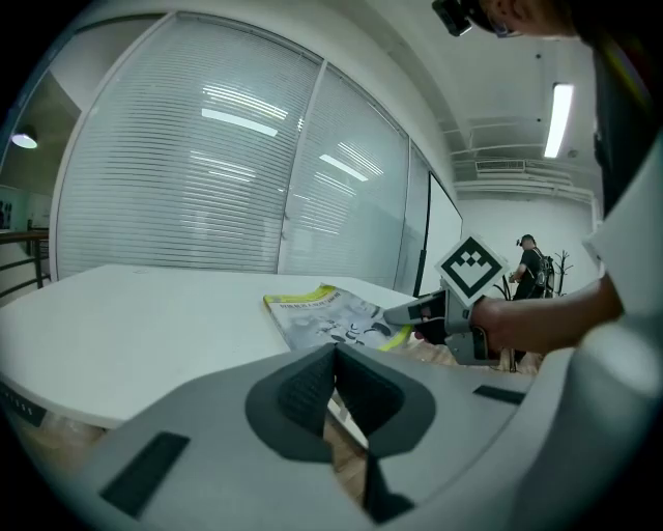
| the spot at (444, 336) depth | 193 mm |
| depth separation the spot at (465, 342) to the spot at (290, 205) | 549 mm |
| sensor-to-spot at (308, 138) distance | 684 mm |
| viewer distance to the spot at (328, 200) | 823 mm |
| estimated depth of the spot at (204, 182) | 466 mm |
| the spot at (328, 200) distance from the spot at (204, 347) | 825 mm |
